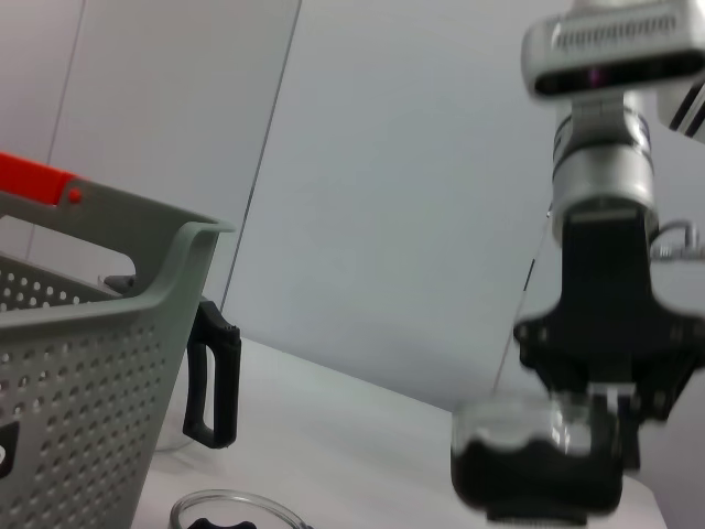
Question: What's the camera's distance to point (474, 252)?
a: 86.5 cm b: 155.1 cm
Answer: a

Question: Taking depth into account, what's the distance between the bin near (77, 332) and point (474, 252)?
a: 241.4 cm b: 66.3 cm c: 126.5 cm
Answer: b

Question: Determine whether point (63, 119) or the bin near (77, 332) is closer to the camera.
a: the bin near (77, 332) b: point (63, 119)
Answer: a

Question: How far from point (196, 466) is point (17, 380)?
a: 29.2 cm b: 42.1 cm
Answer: a

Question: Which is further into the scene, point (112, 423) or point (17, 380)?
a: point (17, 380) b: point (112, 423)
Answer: b

